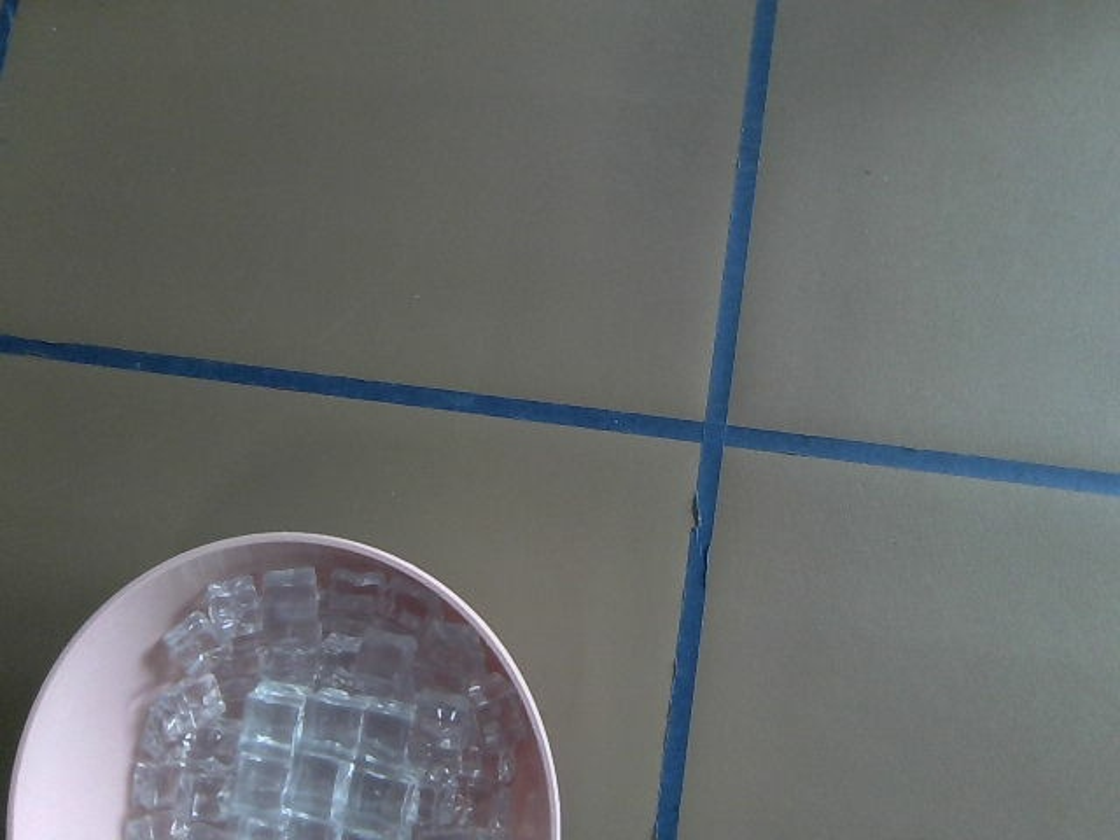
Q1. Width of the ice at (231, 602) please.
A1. ~2.1 cm

